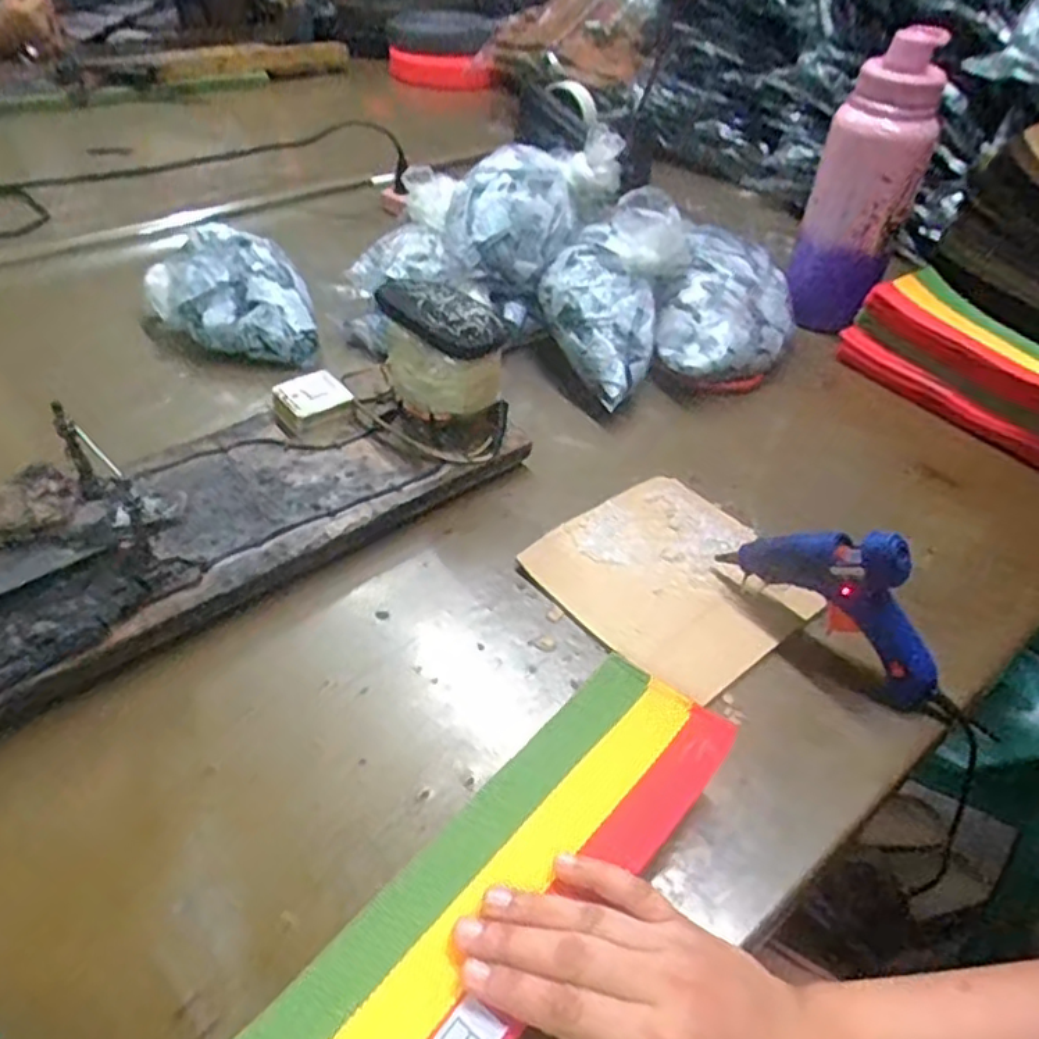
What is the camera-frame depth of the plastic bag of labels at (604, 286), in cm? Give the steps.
Edges: (687, 229), (562, 353)
Real size across the line of sight ≈ 15.3 cm
Apparent size = √((687 − 562)² + (353 − 229)²) = 176 px
Focal length ≈ 790 px
Depth = focal length × real size ÷ apparent size = 790 × 15.3 ÷ 176 = 68.7 cm
